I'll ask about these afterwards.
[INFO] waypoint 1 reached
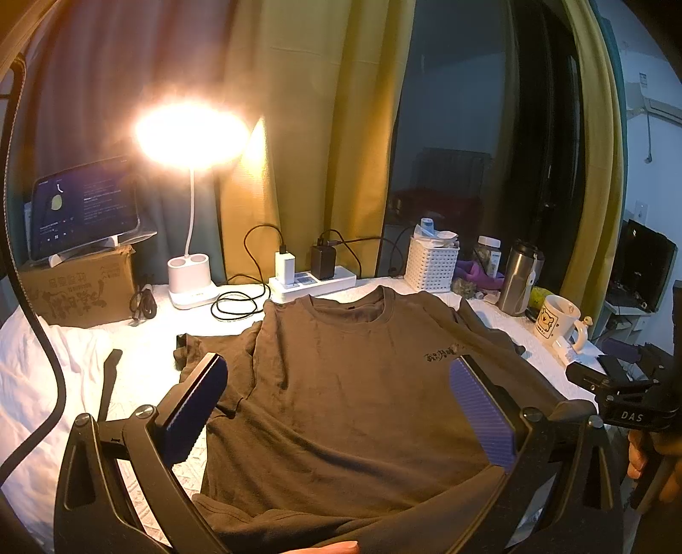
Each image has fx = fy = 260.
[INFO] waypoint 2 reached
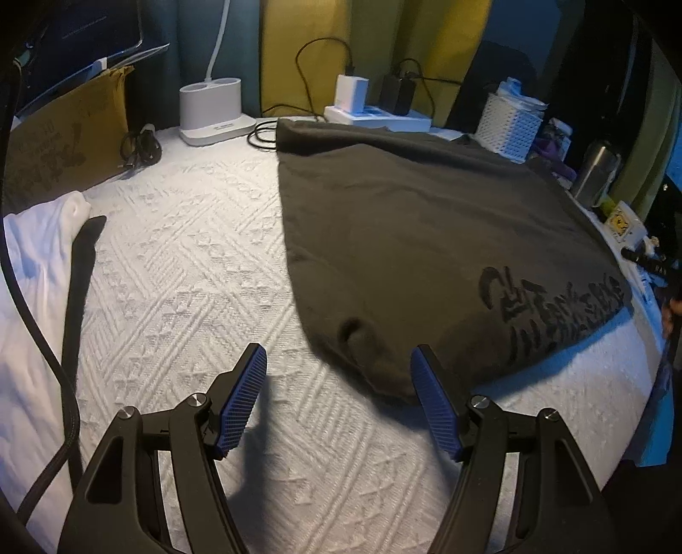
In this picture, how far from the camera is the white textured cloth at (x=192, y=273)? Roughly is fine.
Depth: 15 centimeters.
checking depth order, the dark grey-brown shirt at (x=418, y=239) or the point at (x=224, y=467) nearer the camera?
The point at (x=224, y=467) sits closer.
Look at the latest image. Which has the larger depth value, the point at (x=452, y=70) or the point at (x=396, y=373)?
The point at (x=452, y=70) is the more distant one.
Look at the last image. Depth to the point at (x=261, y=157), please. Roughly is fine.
The camera is 25 centimeters from the point at (x=261, y=157).
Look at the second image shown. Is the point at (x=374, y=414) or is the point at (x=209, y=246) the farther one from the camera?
The point at (x=209, y=246) is deeper.
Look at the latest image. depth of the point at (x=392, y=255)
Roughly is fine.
I'd say 16 centimeters.
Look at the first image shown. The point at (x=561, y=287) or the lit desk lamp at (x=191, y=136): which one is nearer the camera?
It looks like the lit desk lamp at (x=191, y=136) is nearer.
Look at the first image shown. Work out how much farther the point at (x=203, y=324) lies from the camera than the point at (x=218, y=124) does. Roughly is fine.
Looks like 6 centimeters.
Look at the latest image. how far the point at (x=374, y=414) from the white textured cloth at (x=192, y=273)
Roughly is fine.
Around 14 centimeters, point to point.
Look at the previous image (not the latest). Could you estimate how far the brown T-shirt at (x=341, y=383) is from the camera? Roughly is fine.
Depth: 33 centimeters.
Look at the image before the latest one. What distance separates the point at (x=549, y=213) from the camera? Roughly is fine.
The depth is 82 centimeters.
